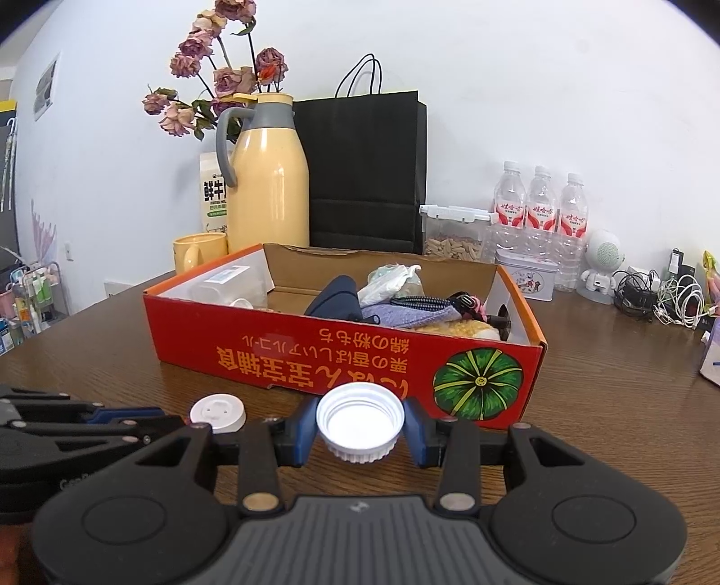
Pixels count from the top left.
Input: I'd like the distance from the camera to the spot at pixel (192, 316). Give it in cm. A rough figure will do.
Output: about 25 centimetres
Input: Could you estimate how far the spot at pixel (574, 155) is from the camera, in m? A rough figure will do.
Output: about 0.49 metres
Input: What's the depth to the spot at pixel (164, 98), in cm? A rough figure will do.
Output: about 52 centimetres
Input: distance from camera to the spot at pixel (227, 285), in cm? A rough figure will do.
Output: about 32 centimetres
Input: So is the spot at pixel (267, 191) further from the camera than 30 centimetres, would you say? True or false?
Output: true
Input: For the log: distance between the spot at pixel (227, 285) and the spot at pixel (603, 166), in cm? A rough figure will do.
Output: about 69 centimetres
